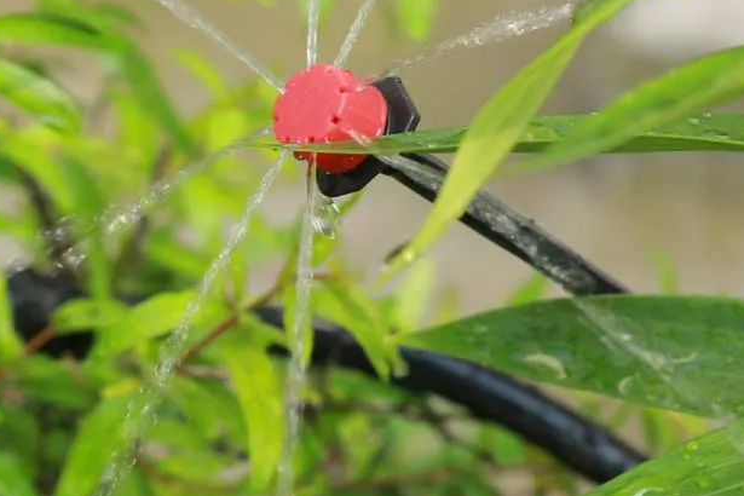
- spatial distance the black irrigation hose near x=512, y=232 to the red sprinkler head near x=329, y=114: 36 millimetres
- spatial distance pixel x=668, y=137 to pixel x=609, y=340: 51 millimetres
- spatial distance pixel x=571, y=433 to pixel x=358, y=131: 108 millimetres
